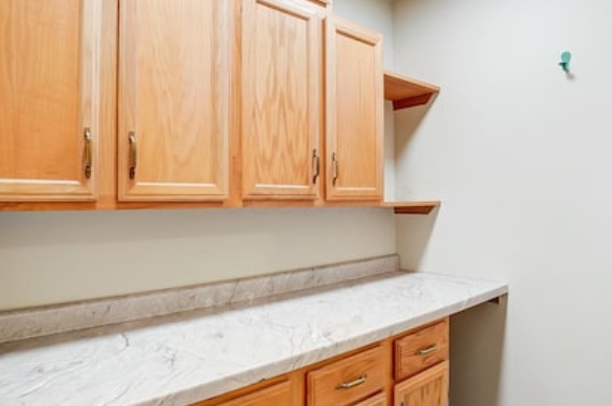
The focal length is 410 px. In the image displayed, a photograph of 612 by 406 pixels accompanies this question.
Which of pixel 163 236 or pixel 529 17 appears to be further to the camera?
pixel 529 17

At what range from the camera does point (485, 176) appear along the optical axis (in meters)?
2.07

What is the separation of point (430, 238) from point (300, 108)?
3.85 feet

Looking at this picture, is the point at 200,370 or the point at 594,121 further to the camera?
the point at 594,121

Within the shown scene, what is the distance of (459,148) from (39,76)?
1877mm

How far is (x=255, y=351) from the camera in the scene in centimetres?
119

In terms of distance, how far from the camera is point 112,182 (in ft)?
3.88

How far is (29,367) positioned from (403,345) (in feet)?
3.86

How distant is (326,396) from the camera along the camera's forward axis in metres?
1.27

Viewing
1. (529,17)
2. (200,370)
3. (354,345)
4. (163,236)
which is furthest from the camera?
(529,17)

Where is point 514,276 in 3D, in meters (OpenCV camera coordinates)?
(1.03, 0.36, 1.98)

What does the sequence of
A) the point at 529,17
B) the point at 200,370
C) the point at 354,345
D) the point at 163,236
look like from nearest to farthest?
the point at 200,370
the point at 354,345
the point at 163,236
the point at 529,17

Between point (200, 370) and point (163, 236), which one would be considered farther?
point (163, 236)

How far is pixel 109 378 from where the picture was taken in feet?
3.34

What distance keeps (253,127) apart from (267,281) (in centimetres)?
75

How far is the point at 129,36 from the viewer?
3.94 ft

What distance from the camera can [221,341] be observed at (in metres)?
1.28

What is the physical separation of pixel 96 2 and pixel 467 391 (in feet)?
7.81

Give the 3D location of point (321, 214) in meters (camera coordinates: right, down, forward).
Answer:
(0.08, 0.06, 2.13)

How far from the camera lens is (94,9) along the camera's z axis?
3.76ft

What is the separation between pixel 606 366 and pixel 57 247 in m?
2.20

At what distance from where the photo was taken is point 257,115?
1481 millimetres

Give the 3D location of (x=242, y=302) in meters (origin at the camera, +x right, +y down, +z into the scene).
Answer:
(-0.27, 0.43, 1.77)
